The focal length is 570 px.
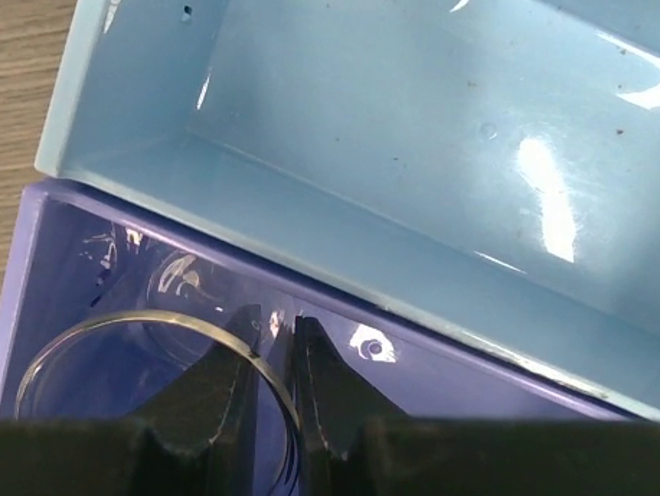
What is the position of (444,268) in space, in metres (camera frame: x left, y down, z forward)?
(-0.031, 0.006, 0.156)

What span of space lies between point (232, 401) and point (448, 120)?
0.354ft

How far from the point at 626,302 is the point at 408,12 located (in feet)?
0.351

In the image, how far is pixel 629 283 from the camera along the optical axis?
17.5 cm

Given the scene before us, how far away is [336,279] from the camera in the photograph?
0.117 m

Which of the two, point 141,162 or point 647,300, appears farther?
point 647,300

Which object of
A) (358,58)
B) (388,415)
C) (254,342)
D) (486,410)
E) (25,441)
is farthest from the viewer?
(486,410)

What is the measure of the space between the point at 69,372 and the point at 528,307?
12.1 centimetres

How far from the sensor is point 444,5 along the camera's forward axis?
15.5 cm

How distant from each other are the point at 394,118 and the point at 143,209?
80 mm

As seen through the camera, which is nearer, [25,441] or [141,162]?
[25,441]

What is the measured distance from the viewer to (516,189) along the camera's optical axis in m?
0.168

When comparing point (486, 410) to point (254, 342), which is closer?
point (254, 342)

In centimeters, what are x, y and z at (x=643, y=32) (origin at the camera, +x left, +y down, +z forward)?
(-8.2, -5.7, 15.6)

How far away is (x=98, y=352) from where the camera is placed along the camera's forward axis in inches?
5.84

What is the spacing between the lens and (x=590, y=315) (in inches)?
6.76

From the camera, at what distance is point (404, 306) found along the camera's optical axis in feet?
0.388

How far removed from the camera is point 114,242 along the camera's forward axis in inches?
6.17

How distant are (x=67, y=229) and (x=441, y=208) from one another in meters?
0.103

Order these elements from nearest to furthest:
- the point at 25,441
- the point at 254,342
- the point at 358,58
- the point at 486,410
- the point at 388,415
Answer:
the point at 25,441, the point at 388,415, the point at 254,342, the point at 358,58, the point at 486,410

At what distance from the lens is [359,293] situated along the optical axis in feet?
0.387

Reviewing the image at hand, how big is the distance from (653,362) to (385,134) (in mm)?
94

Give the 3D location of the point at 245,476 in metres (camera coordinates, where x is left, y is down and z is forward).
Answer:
(0.014, 0.039, 0.094)
